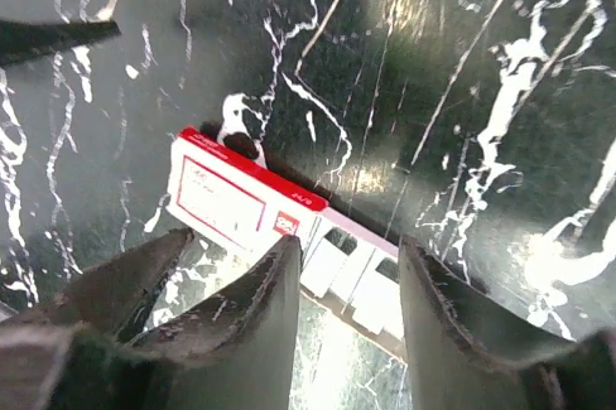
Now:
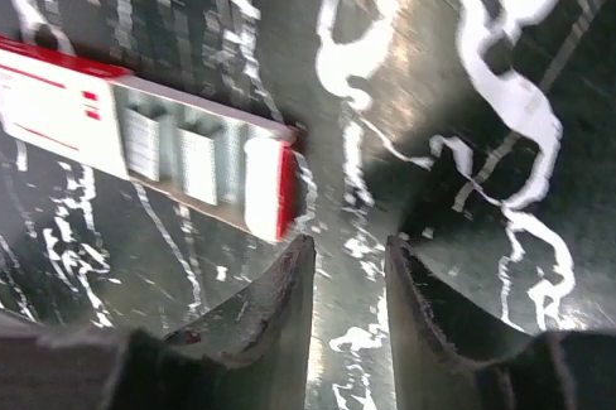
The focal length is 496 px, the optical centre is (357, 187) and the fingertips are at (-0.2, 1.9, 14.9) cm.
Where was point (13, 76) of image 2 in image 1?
[207, 175]
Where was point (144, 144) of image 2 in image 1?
[325, 268]
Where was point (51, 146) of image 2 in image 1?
[204, 231]
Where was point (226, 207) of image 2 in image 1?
[388, 337]
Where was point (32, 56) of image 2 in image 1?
[233, 164]
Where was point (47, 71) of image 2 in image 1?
[247, 182]
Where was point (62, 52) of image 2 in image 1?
[258, 164]
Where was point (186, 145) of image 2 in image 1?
[367, 280]
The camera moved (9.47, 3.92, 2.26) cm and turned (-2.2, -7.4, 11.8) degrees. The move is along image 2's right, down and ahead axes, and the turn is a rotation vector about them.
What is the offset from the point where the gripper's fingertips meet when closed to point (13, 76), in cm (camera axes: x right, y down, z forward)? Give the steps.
Same point in image 1: (207, 175)
Lens distortion: small
With the camera's turn undone = (207, 175) rotated by (2.2, 7.4, -11.8) degrees = (273, 180)
Disparity in x = 273 - 13 = 260 px
Pixels from centre = 273 - 357 = -84 px
Depth = (focal length · move right - pixels from centre · move ahead) / disparity = (496 · 9.47 - (-84) · 2.26) / 260 = (4697.12 - (-189.84)) / 260 = 4886.96 / 260 = 18.8 cm
Right of the camera ≈ -13.2 cm
Down from the camera ≈ -4.3 cm
Offset = (right, down, depth) - fingertips = (-13.2, -4.3, 18.8) - (-0.2, 1.9, 14.9) = (-13.0, -6.2, 3.9) cm
Between the fingers? no
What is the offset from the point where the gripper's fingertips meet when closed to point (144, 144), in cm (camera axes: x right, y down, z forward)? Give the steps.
Same point in image 1: (325, 268)
Lens distortion: small
With the camera's turn undone = (325, 268) rotated by (2.2, 7.4, -11.8) degrees = (404, 247)
Disparity in x = 404 - 144 = 260 px
Pixels from centre = 404 - 357 = 47 px
Depth = (focal length · move right - pixels from centre · move ahead) / disparity = (496 · 9.47 - 47 · 2.26) / 260 = (4697.12 - 106.22) / 260 = 4590.9 / 260 = 17.7 cm
Right of the camera = (x - centre x) · depth / focal length = (144 - 357) · 17.7 / 496 = -7.6 cm
Down from the camera = (y - centre y) · depth / focal length = (144 - 187) · 17.7 / 496 = -1.5 cm
Offset = (right, down, depth) - fingertips = (-7.6, -1.5, 17.7) - (-0.2, 1.9, 14.9) = (-7.4, -3.4, 2.8) cm
Between the fingers? no
